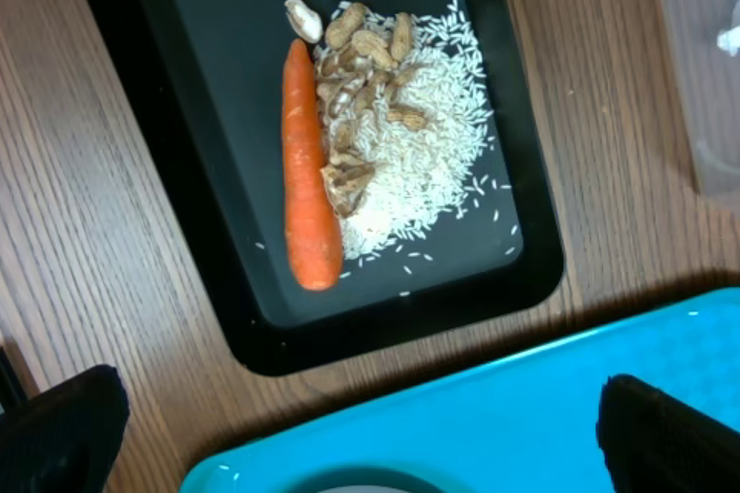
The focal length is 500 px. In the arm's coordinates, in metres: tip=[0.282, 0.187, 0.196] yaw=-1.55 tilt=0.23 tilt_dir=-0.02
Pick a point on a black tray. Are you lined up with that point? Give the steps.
Black tray: at (175, 33)
Where the gripper would land: (360, 207)
Error right in the picture ~ -0.101 m
Error up in the picture ~ 0.092 m
Picture right, in the arm's axes = (cos(yaw), sin(yaw)) = (cos(-1.55), sin(-1.55)) = (0.021, -1.000)
Picture up, in the arm's axes = (-sin(yaw), cos(yaw)) = (1.000, 0.021)
Move = error right * picture right + error up * picture up = -0.101 * (0.021, -1.000) + 0.092 * (1.000, 0.021) = (0.090, 0.103) m
Target = tip + move = (0.282, 0.187) + (0.090, 0.103) = (0.372, 0.290) m
Length of the move = sqrt(0.090**2 + 0.103**2) = 0.137 m
Lined up (within 0.02 m)? 0.137 >= 0.02, so no
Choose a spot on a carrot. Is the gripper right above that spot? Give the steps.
Carrot: at (312, 232)
Where the gripper would land: (360, 207)
Error right in the picture ~ -0.025 m
Error up in the picture ~ -0.013 m
Picture right, in the arm's axes = (cos(yaw), sin(yaw)) = (cos(-1.55), sin(-1.55)) = (0.021, -1.000)
Picture up, in the arm's axes = (-sin(yaw), cos(yaw)) = (1.000, 0.021)
Move = error right * picture right + error up * picture up = -0.025 * (0.021, -1.000) + (-0.013) * (1.000, 0.021) = (-0.014, 0.025) m
Target = tip + move = (0.282, 0.187) + (-0.014, 0.025) = (0.268, 0.212) m
Length of the move = sqrt((-0.014)**2 + 0.025**2) = 0.029 m
Lined up (within 0.02 m)? 0.029 >= 0.02, so no
